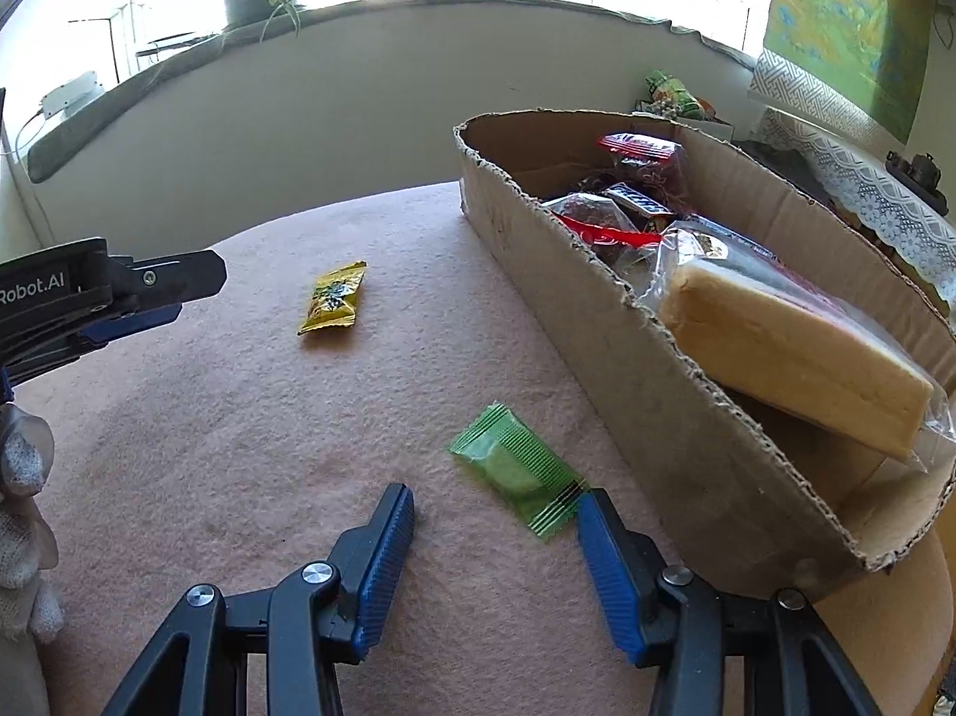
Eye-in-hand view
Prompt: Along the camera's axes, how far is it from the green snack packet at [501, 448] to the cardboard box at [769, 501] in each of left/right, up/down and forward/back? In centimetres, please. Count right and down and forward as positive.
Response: (5.2, 0.3, -6.9)

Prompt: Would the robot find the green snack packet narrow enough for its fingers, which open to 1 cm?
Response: No.

